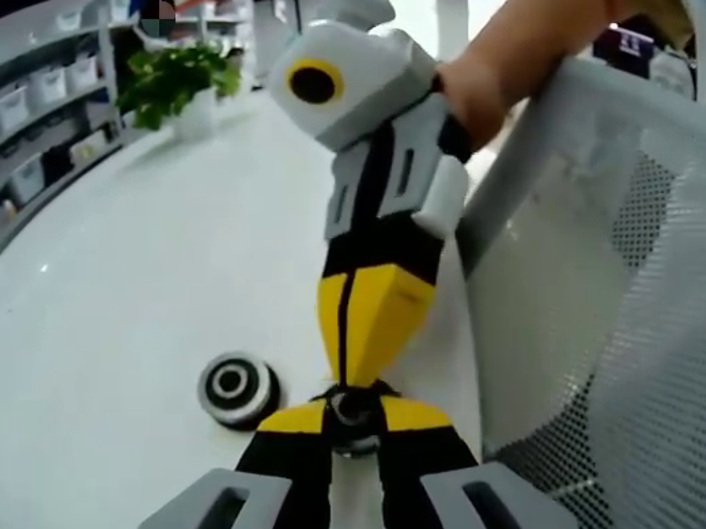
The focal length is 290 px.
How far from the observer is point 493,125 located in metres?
0.17

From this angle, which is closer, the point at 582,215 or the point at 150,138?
the point at 582,215

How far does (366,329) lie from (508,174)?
0.650ft

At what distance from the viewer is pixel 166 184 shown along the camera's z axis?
41.0 cm

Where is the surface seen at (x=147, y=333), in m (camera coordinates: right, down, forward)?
(-0.158, 0.053, 0.178)

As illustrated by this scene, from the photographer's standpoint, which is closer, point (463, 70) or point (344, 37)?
point (344, 37)

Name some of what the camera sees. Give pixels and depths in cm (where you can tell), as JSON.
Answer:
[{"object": "black ring", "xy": [238, 388]}, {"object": "white mesh chair", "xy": [623, 275]}, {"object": "small metal wheel", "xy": [350, 407], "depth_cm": 12.0}]

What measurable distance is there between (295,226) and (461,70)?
0.20 metres

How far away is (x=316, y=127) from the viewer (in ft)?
0.47

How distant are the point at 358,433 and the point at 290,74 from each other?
168 mm

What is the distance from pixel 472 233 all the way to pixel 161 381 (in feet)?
0.92

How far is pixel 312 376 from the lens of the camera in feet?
0.51

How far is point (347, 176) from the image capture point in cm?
15.4

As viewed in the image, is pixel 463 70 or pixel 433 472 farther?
pixel 463 70

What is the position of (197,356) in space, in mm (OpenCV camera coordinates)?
(-102, 61, 165)

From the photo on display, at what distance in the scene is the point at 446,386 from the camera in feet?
0.47

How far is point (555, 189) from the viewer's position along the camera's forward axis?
0.17m

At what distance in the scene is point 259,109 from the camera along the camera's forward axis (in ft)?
2.82
